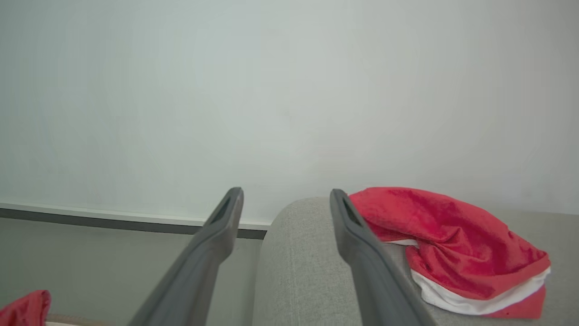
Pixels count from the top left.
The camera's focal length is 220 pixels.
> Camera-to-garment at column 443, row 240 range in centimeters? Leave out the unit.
25.4
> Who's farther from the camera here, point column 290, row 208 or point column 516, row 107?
point column 516, row 107
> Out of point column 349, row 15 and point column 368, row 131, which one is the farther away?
point column 368, row 131
